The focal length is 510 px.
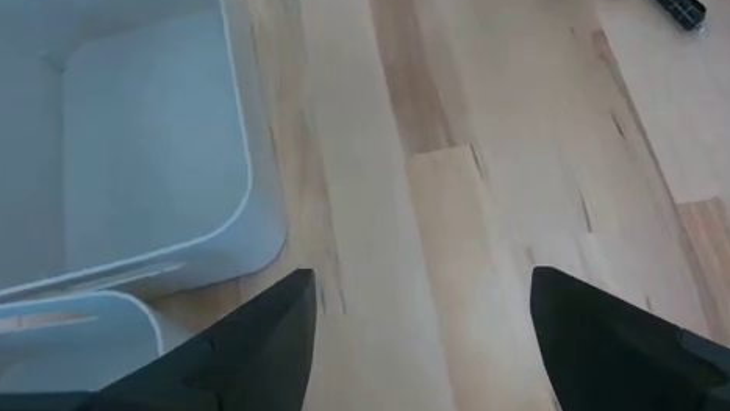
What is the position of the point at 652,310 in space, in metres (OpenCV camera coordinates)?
(0.139, 0.051, 0.241)

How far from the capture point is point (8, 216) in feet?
0.82

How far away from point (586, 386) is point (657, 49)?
27.1 cm

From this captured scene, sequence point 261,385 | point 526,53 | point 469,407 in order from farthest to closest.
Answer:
1. point 526,53
2. point 469,407
3. point 261,385

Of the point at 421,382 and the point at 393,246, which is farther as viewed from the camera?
the point at 393,246

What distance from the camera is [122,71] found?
1.060 feet

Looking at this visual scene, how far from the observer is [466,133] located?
0.28m

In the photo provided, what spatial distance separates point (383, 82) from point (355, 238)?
9.7 centimetres

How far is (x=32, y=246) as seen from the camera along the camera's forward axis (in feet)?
0.86

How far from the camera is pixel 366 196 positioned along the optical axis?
278 mm

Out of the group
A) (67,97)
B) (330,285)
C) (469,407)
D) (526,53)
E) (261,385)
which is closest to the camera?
(261,385)

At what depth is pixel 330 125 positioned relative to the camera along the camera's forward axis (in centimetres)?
29.5

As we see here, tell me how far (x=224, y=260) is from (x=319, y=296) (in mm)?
58

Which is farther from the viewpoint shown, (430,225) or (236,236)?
(430,225)

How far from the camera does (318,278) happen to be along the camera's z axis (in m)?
0.27

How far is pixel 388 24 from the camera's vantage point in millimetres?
314

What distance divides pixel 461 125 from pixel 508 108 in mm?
29

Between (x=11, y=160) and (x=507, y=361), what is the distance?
27.1 centimetres

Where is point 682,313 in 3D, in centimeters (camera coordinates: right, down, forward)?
(15.2, 5.2, 23.9)

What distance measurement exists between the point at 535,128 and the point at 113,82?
260 millimetres

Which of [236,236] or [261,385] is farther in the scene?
[236,236]

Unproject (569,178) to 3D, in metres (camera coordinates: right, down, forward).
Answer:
(0.109, -0.014, 0.267)

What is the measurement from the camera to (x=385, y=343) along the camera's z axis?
25.1cm
